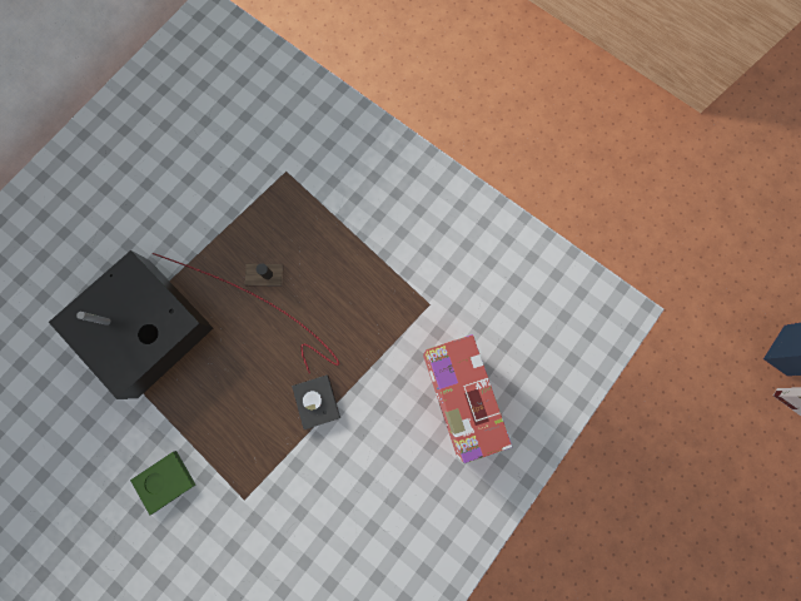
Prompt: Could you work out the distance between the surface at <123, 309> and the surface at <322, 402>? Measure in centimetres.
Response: 33 centimeters

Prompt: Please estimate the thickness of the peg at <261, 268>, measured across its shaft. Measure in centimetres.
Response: 2 centimeters

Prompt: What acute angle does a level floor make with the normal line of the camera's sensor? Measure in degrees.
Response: 79 deg

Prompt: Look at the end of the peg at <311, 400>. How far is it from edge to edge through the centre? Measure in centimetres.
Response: 3 centimeters

